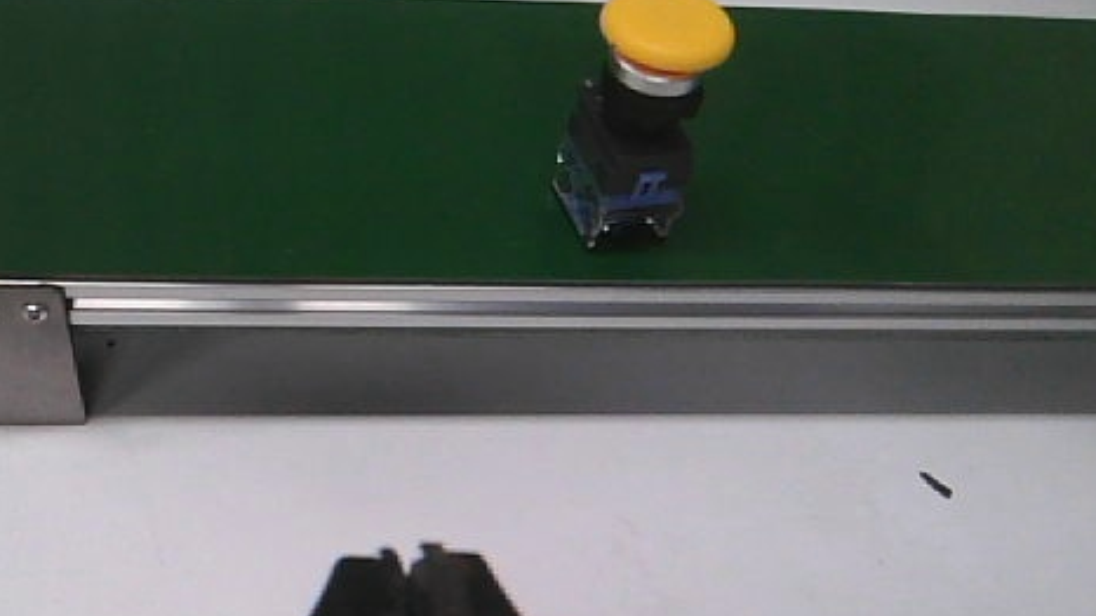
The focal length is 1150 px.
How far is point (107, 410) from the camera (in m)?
0.399
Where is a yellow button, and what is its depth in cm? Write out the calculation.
Position in the image: (669, 29)
Opposite edges: (603, 29), (732, 29)
Apparent size = 732 - 603 = 129 px
Physical size ≈ 3.7 cm
Distance = focal length * physical size / apparent size = 1150 * 3.7 / 129 = 33.0 cm
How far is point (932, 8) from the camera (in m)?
0.598
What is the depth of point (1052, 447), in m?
0.427
